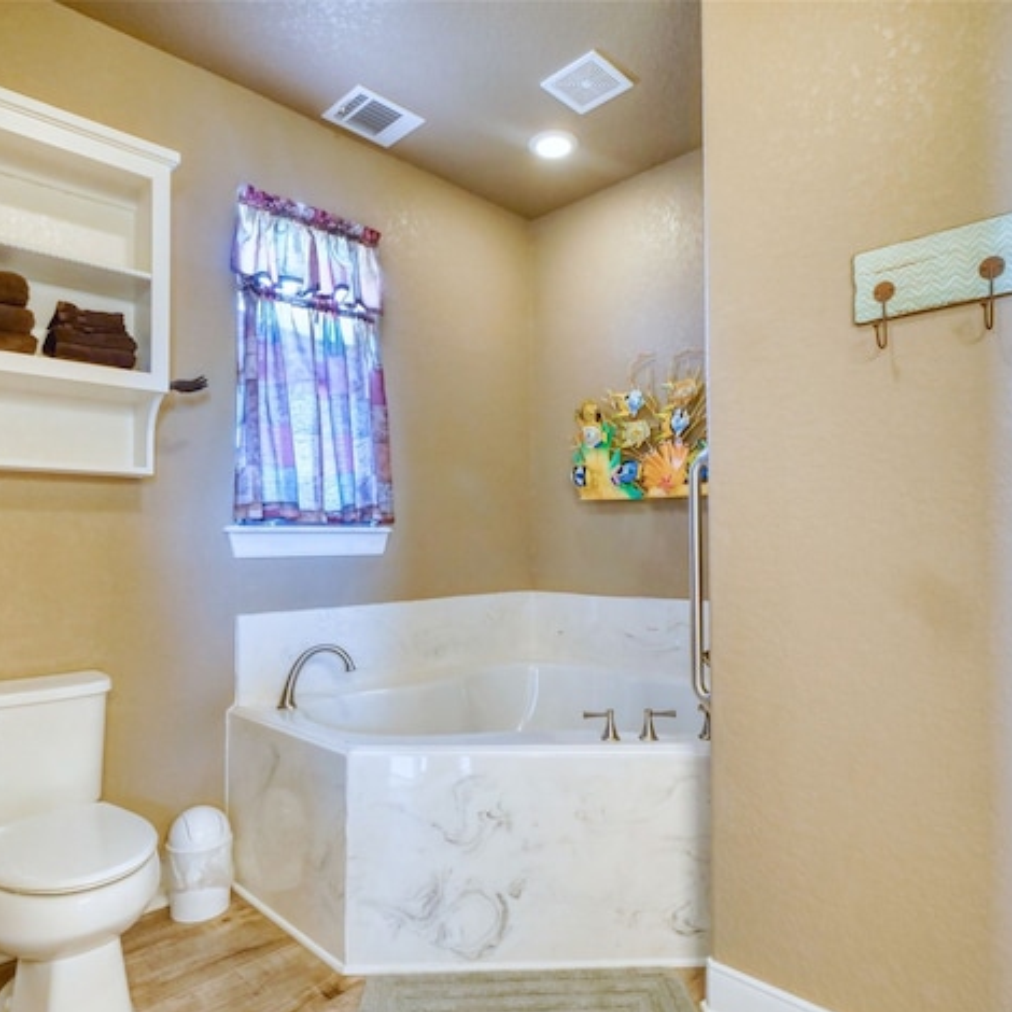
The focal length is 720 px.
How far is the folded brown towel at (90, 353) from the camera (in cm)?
195.5
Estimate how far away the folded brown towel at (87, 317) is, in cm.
195.7
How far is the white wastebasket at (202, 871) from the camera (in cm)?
212.1
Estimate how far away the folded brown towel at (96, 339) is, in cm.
194.7
